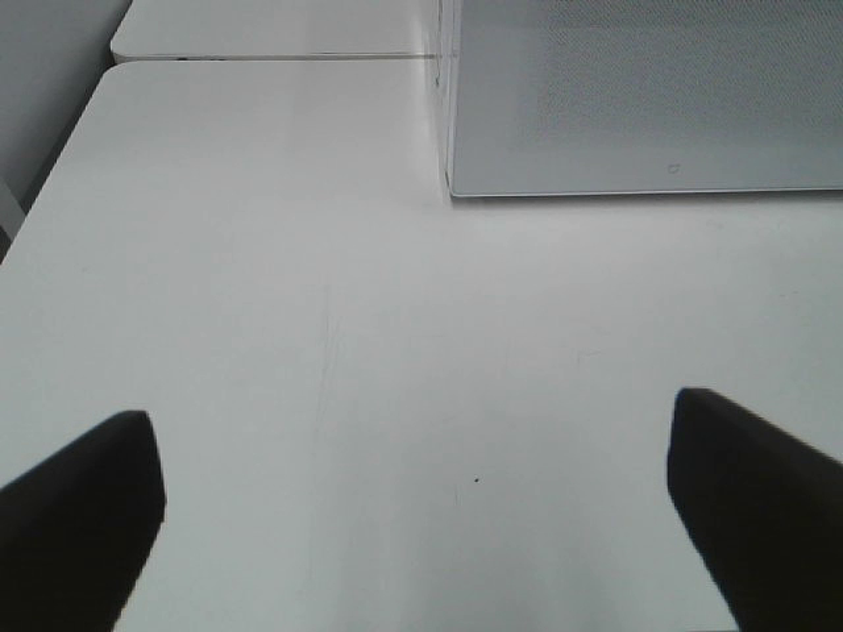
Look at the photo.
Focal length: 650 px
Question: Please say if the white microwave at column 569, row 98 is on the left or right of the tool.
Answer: right

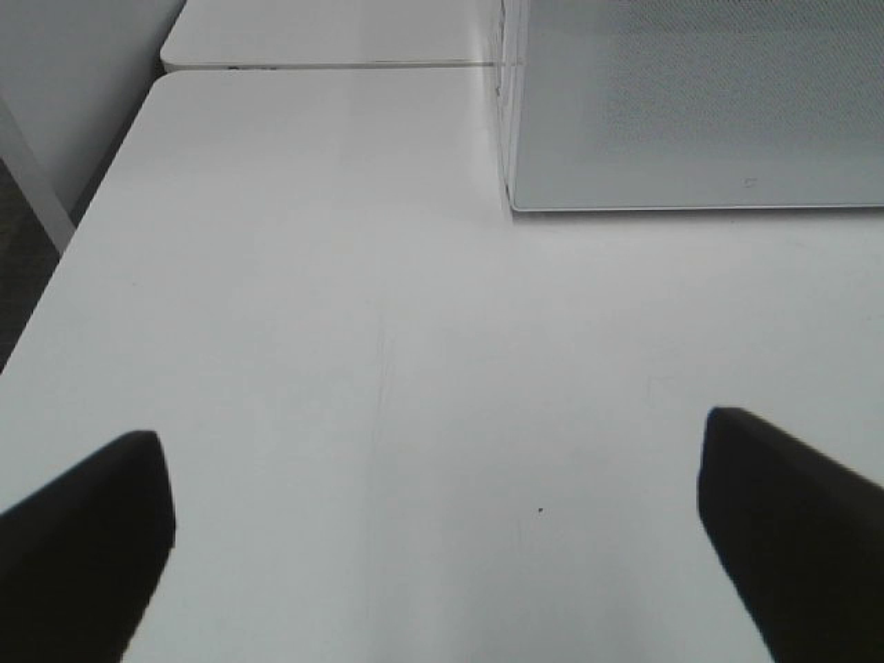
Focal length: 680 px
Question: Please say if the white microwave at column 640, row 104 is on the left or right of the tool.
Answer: right

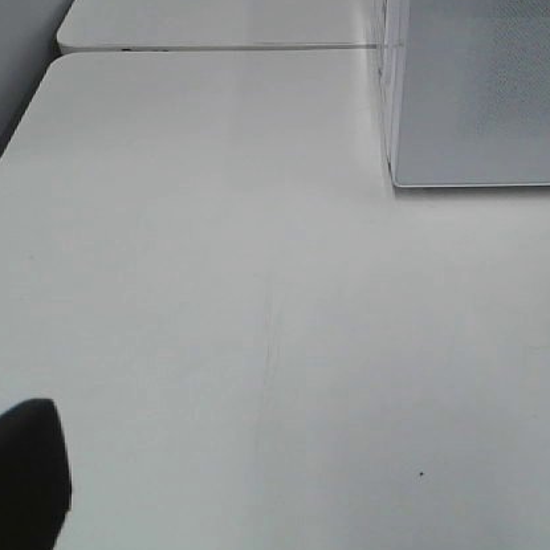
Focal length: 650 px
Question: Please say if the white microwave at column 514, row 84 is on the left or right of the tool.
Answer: right

